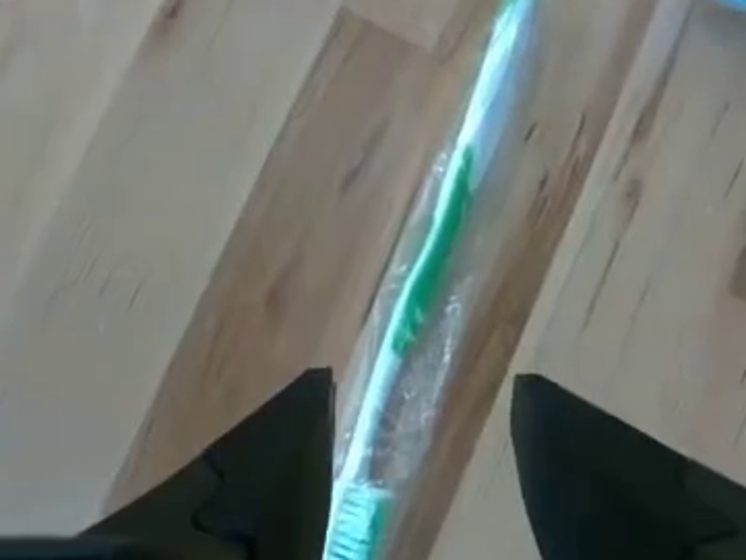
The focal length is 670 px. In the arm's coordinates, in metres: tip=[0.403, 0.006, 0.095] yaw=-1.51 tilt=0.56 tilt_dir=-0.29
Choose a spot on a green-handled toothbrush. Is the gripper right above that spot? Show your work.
Green-handled toothbrush: at (362, 499)
Going straight down, the gripper lands at: (344, 413)
Error right in the picture: about 0.006 m
Error up in the picture: about -0.023 m
Picture right, in the arm's axes = (cos(yaw), sin(yaw)) = (cos(-1.51), sin(-1.51)) = (0.061, -0.998)
Picture up, in the arm's axes = (-sin(yaw), cos(yaw)) = (0.998, 0.061)
Move = error right * picture right + error up * picture up = 0.006 * (0.061, -0.998) + (-0.023) * (0.998, 0.061) = (-0.023, -0.007) m
New position = tip + move = (0.403, 0.006) + (-0.023, -0.007) = (0.380, -0.001) m
Distance to move = sqrt((-0.023)^2 + (-0.007)^2) = 0.024 m
Lined up (within 0.02 m)? 0.024 >= 0.02, so no
